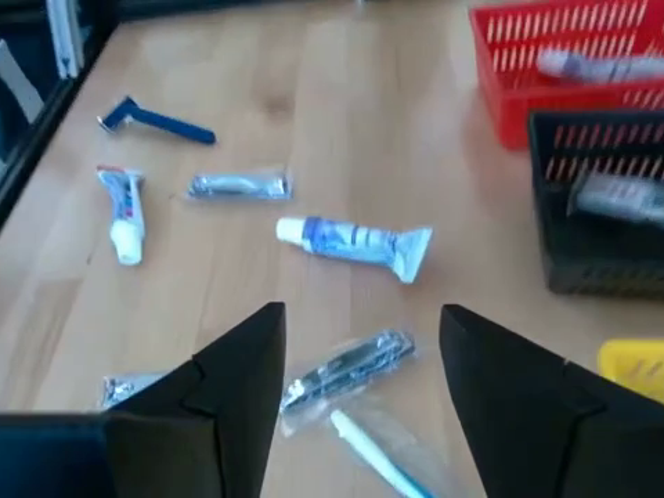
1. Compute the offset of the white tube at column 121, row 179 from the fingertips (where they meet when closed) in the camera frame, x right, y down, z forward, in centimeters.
-16.6, -7.0, 23.0
